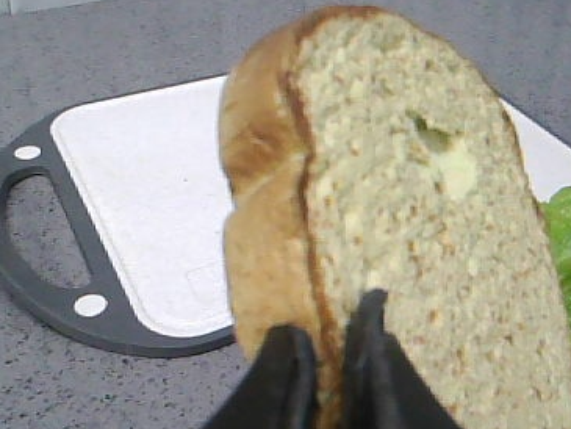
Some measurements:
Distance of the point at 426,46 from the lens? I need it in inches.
The camera is 6.6 inches from the point at 426,46.
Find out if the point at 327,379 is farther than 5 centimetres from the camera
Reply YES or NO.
YES
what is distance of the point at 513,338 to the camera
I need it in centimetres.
Somewhere near 16.3 centimetres.
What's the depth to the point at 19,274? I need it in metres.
About 0.396 metres.
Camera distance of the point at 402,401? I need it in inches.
Looks like 3.6 inches.
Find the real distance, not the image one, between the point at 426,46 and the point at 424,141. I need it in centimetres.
Around 2.4 centimetres.
